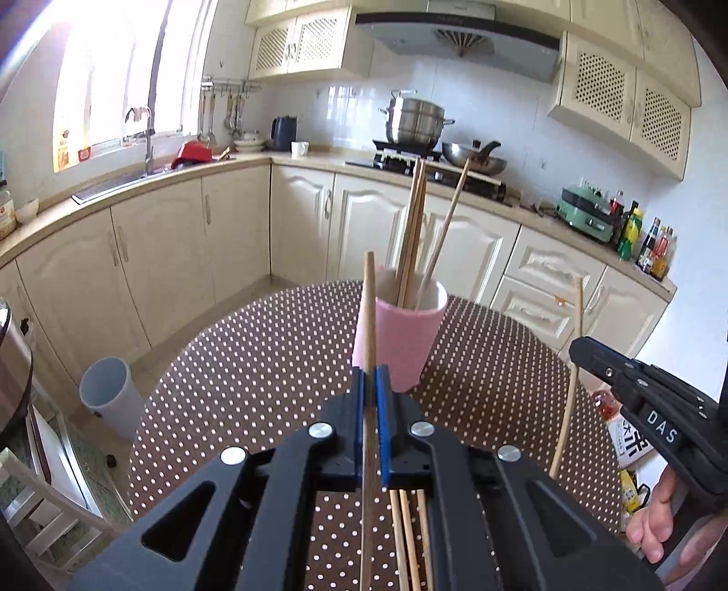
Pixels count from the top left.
the pink holder near <397, 339> depth estimate ... 9.9 inches.
further back: pixel <533, 375> or pixel <332, 515> ... Pixel <533, 375>.
the round dotted table near <273, 355> distance from lens ... 12.5 inches.
depth to pixel <454, 267> ... 44.8 inches.
pixel <293, 75> depth value ... 51.4 inches.
pixel <453, 300> observed depth ... 18.4 inches.
